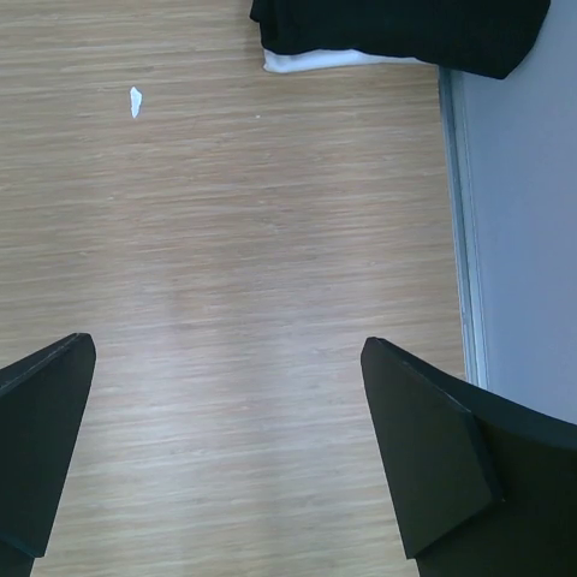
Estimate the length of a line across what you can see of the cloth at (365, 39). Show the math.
Real span ~ 23.4 cm
Opposite edges: (261, 39), (535, 39)
Span in the image = 535 - 261 = 274 px
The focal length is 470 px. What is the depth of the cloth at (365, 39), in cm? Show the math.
Depth = focal length * real span / span in the image = 470 * 23.4 / 274 = 40.1 cm
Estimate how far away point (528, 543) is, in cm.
6.9
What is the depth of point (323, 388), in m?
0.46
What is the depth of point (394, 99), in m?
0.46
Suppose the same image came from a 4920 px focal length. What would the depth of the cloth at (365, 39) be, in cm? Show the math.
Depth = focal length * real span / span in the image = 4920 * 23.4 / 274 = 420.2 cm
